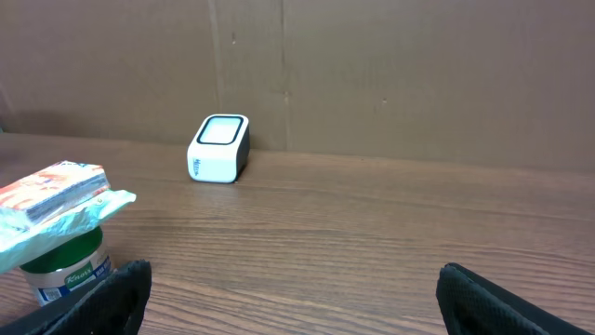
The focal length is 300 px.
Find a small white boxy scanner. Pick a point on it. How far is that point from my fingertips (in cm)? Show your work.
Where the fingertips would meet: at (294, 276), depth ≈ 9.5 cm
Small white boxy scanner: at (219, 145), depth ≈ 52.0 cm
Ahead = object depth - fingertip depth = 52.0 - 9.5 = 42.5 cm
Right of the fingertips ≈ -12.9 cm
Down from the fingertips ≈ -6.9 cm
Total distance = √(ahead² + right² + down²) = √(42.5² + (-12.9)² + (-6.9)²) = 44.9 cm
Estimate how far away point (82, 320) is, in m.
0.067
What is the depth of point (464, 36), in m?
0.495
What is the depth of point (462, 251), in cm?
36.1
